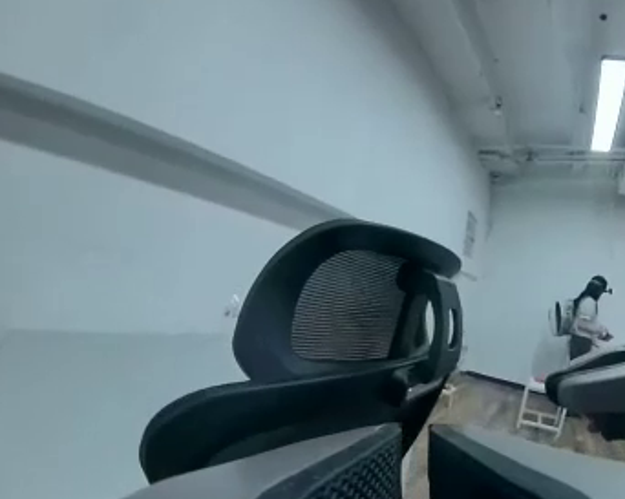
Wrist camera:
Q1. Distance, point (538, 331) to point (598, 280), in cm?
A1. 97.7 cm.

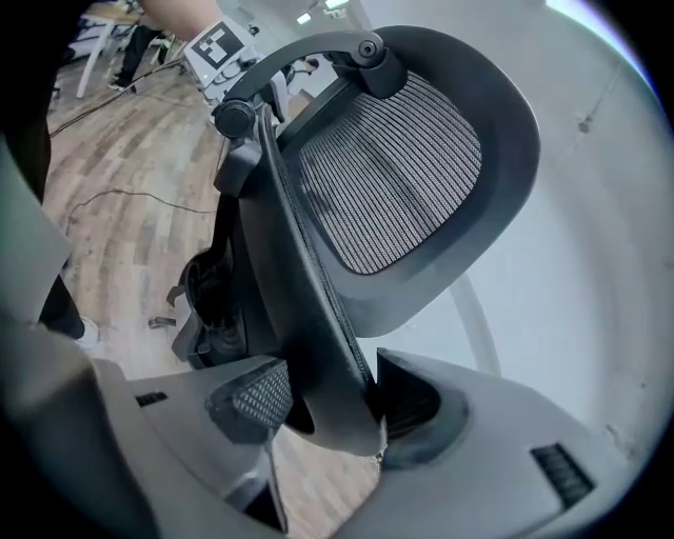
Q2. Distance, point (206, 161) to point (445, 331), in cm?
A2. 267.9 cm.

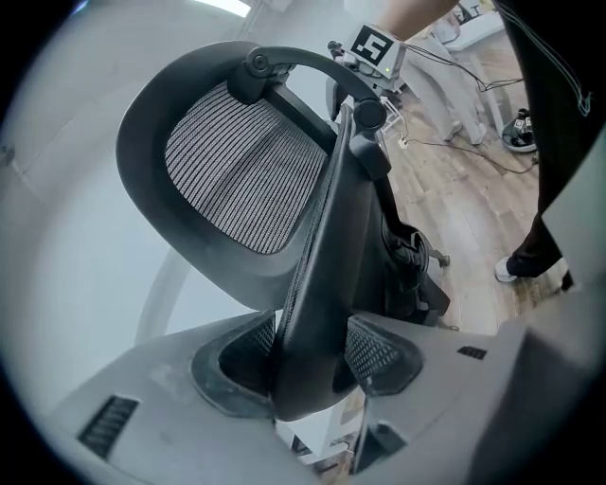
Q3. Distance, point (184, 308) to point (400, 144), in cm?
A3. 253.4 cm.

